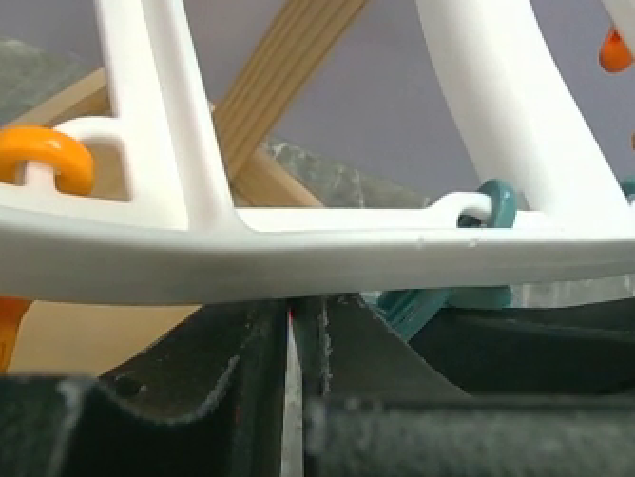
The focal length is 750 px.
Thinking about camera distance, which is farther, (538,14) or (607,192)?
(538,14)

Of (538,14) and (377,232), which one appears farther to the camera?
(538,14)

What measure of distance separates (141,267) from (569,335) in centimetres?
13.1

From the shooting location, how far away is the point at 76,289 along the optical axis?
0.306ft

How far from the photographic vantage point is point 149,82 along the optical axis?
106mm

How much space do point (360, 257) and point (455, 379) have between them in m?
0.107

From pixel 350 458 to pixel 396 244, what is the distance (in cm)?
7.6

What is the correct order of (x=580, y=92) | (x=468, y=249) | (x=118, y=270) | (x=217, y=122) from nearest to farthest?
(x=118, y=270) < (x=468, y=249) < (x=217, y=122) < (x=580, y=92)

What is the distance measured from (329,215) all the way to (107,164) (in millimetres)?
31

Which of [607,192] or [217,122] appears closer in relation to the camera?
[607,192]

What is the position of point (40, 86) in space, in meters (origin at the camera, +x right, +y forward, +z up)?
(-0.239, 0.636, 0.131)

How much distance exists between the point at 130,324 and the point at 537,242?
481 millimetres

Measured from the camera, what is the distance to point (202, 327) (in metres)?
0.097

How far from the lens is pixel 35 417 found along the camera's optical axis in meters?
0.035

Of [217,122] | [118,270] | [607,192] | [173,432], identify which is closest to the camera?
[173,432]

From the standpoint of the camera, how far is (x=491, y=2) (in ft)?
0.486

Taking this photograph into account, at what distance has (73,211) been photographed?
3.43 inches

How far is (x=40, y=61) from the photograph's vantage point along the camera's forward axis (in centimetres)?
64.8

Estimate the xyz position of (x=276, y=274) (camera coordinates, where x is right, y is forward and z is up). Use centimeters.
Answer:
(-0.6, 10.3, -0.5)

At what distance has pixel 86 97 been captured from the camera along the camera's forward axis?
0.594 meters

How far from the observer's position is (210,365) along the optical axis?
85mm

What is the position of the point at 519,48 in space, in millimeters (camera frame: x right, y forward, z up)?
(41, 146, 38)

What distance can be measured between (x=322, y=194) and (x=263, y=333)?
64.9 cm
